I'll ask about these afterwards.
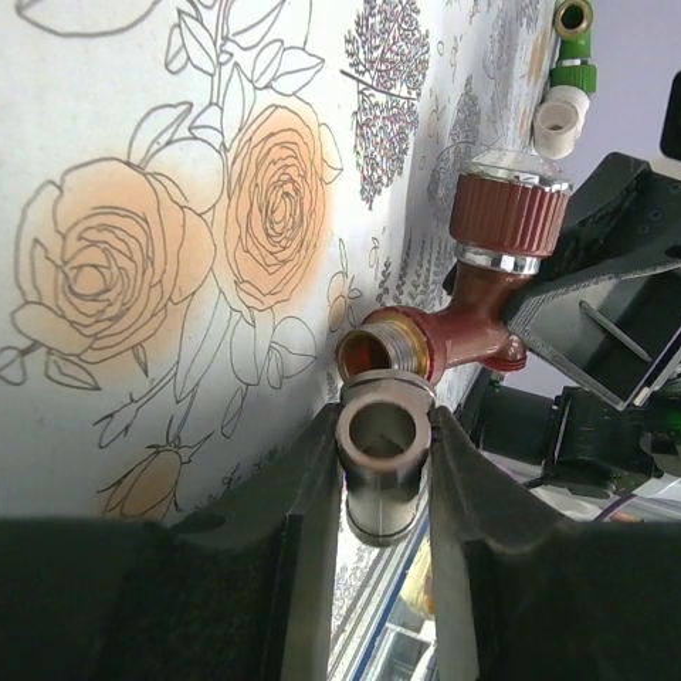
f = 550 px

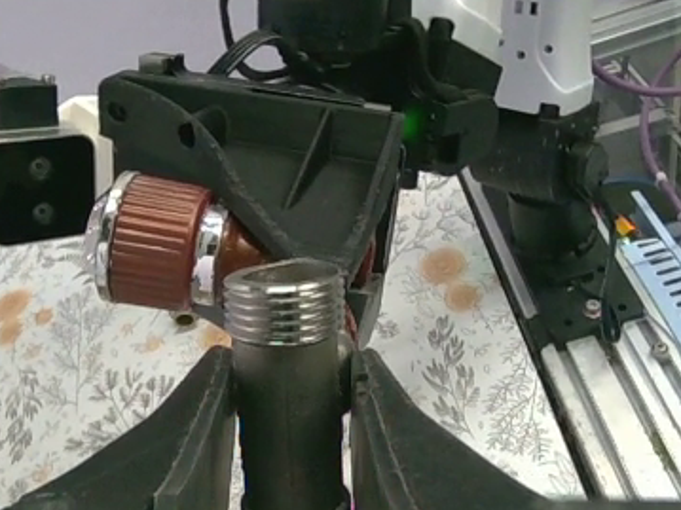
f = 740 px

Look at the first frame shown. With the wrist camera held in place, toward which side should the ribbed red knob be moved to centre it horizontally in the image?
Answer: Left
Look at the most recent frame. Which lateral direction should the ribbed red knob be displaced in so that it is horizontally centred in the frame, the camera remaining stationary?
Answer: Right
